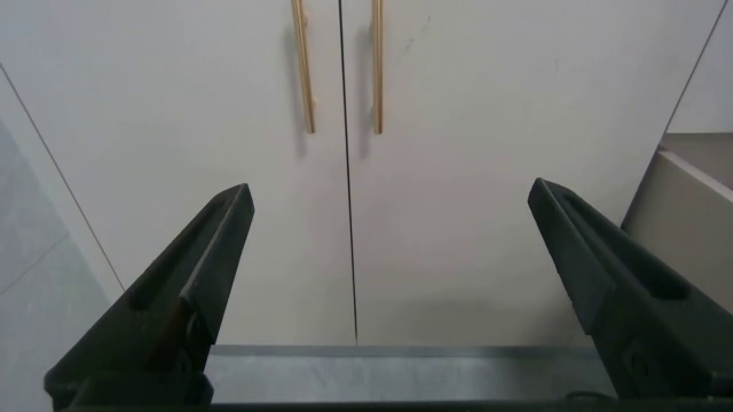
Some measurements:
Question: distance camera point column 501, row 228
Tell me briefly.
Answer: Estimated at 536 millimeters.

Question: What's the depth to point column 485, row 348? Tell me briefly.
Answer: 755 millimeters.

Question: How much is the distance from point column 293, row 394 to point column 505, row 234? Tell me briefly.
Answer: Straight line: 514 millimeters.

Question: Depth of point column 676, row 236 from the viewer? Tell me briefly.
Answer: About 451 millimeters.

Question: Tell me the distance from the camera to point column 209, row 166. Tell me briefly.
Answer: Roughly 469 millimeters.

Question: Which object, point column 262, row 227 or point column 293, row 394, has more distance to the camera? Tell me briefly.
Answer: Point column 293, row 394.

Question: What distance is there between point column 501, row 228 and point column 485, row 348? Tell me briefly.
Answer: They're about 338 millimeters apart.

